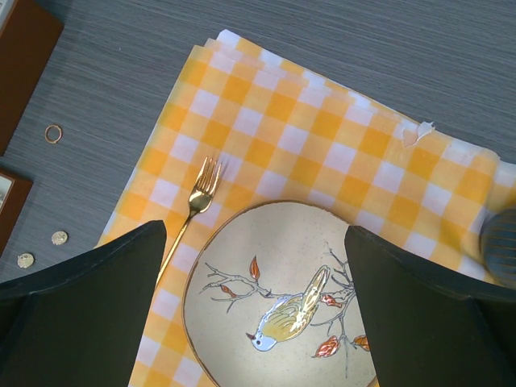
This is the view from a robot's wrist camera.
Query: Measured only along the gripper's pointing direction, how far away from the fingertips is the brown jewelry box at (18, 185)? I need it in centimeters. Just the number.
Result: 14.3
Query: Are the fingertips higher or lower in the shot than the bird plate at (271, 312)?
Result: higher
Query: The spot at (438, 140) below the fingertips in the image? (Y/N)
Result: N
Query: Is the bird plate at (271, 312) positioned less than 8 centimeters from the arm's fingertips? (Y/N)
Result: N
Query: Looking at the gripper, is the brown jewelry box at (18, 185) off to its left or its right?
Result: left
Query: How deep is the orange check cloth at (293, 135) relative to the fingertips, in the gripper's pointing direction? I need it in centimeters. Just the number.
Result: 16.9
